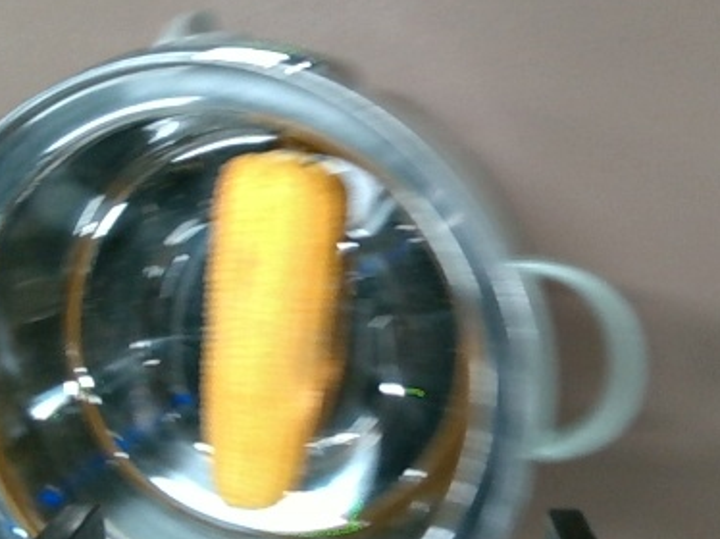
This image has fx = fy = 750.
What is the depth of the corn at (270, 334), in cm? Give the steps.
True size ≈ 14.9 cm
Opposite edges: (260, 506), (281, 151)
Apparent size = √((281 - 260)² + (506 - 151)²) = 356 px
Depth = focal length · true size / apparent size = 750 · 14.9 / 356 = 31.4 cm
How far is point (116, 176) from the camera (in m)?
0.323
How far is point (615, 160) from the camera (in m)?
0.361
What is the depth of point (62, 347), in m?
0.337
